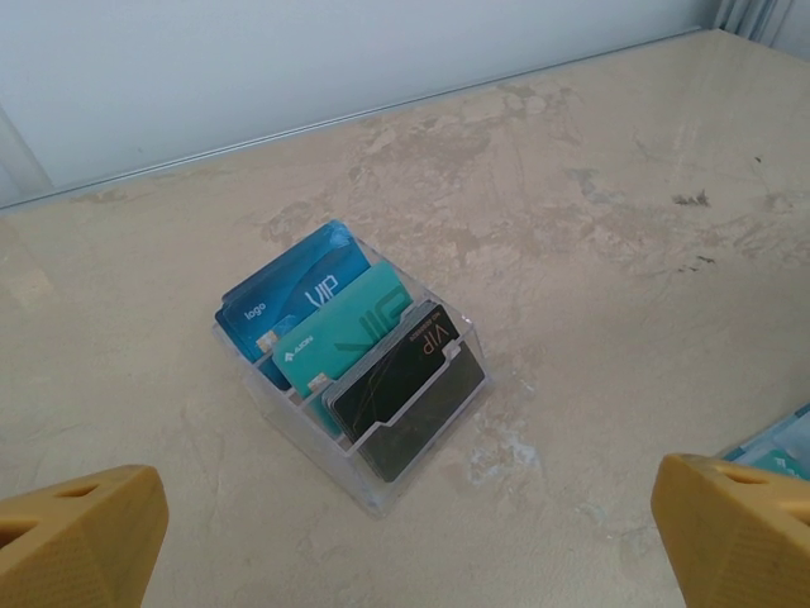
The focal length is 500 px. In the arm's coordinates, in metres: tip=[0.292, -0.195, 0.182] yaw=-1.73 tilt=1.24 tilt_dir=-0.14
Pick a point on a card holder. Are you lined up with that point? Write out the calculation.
Card holder: at (787, 446)
Spot straight below the gripper: below the image
Error right in the image ≈ 0.197 m
Error up in the image ≈ 0.087 m
Image right, in the arm's axes = (cos(yaw), sin(yaw)) = (cos(-1.73), sin(-1.73)) = (-0.159, -0.987)
Image up, in the arm's axes = (-sin(yaw), cos(yaw)) = (0.987, -0.159)
Move = error right × image right + error up × image up = 0.197 × (-0.159, -0.987) + 0.087 × (0.987, -0.159) = (0.055, -0.208) m
Goal = tip + move = (0.292, -0.195) + (0.055, -0.208) = (0.347, -0.403) m
Length of the move = √(0.055² + (-0.208)²) = 0.215 m
Lined up (within 0.02 m)? 0.215 ≥ 0.02, so no
